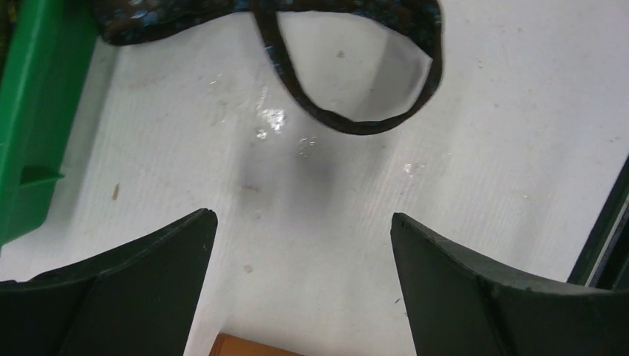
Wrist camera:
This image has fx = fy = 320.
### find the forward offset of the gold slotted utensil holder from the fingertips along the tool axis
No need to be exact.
Not in view

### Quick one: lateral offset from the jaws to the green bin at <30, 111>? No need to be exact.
Left by 14 cm

